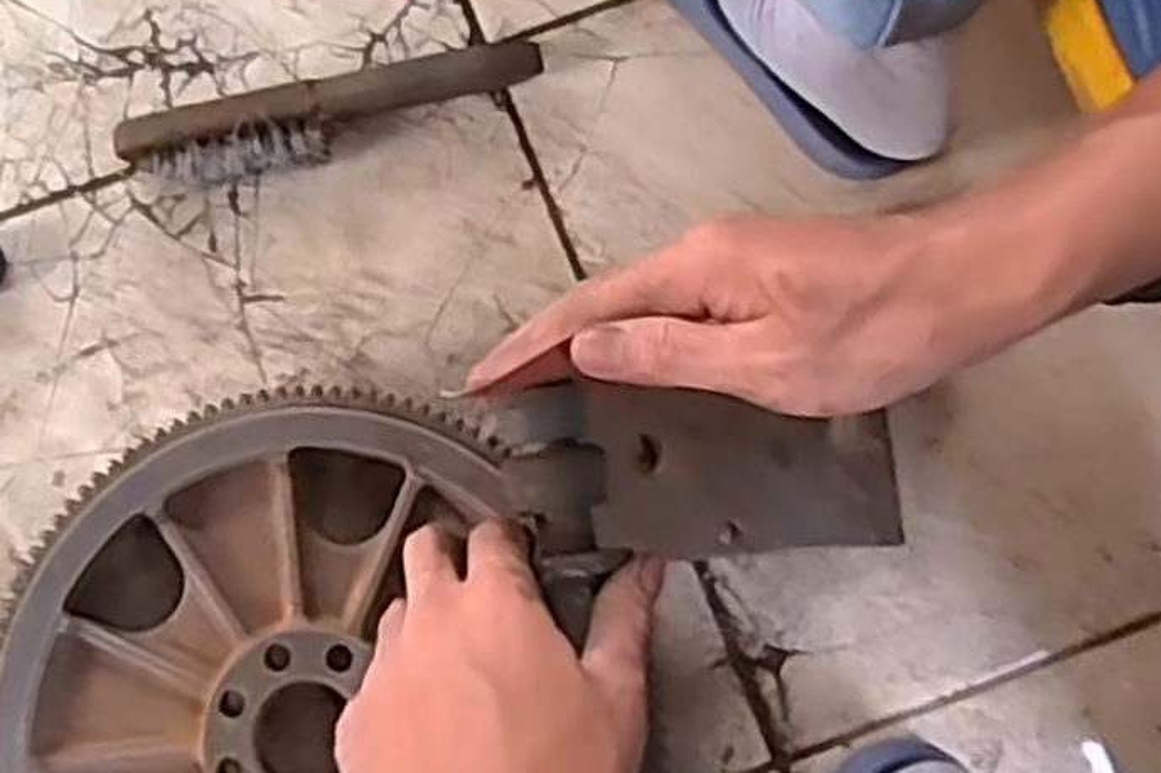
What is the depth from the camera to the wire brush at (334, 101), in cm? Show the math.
Edges: (116, 157), (544, 64)
Actual size across the view ≈ 24.5 cm
Size in pixels = √((544 - 116)² + (157 - 64)²) = 438 px
Focal length ≈ 1220 px
Depth = focal length · actual size / size in pixels = 1220 · 24.5 / 438 = 68.2 cm
